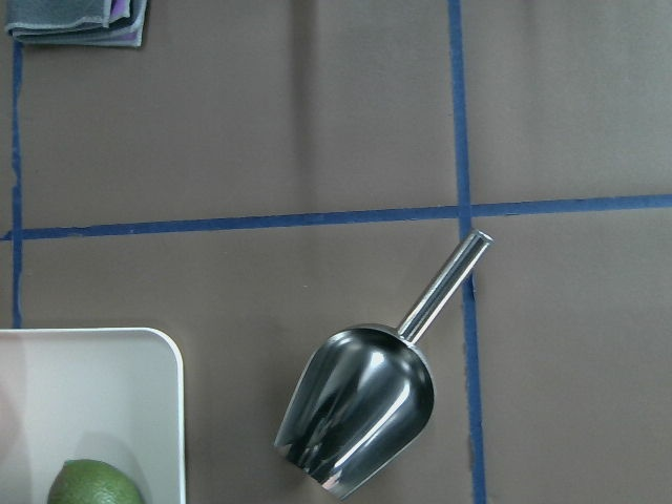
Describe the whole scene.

A flat grey-brown surface is divided by strips of blue tape, and a shiny metal scoop rests on it with its handle reaching over one strip. At the lower left is part of a white tray holding a rounded green object. A folded grey cloth sits in the upper left corner.

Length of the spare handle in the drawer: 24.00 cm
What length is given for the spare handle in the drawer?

24.00 cm

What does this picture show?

A shiny metal scoop lies on a grey-brown surface marked with blue lines, with part of a white tray and some folded cloth at the edges.

Along the viewing direction, how far away is the spot at column 486, row 196? Round it. Reply in plain English.

The camera is 16 inches from the spot at column 486, row 196.

Work out how far the spot at column 474, row 483 is from the camera's viewpoint. Round it. Reply in plain English.

Roughly 15 inches.

From where this photo was taken, how far away is the steel scoop at column 362, row 404? Round it. Reply in plain English.

Estimated at 14 inches.

How far would I have to move to get from the spot at column 486, row 196 to the steel scoop at column 362, row 404 in a straight line? Round it. Reply in plain English.

8 inches or so.

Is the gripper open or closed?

Can't tell; no gripper is visible.

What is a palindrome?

It is a word or phrase that reads the same forwards and backwards, such as "level".

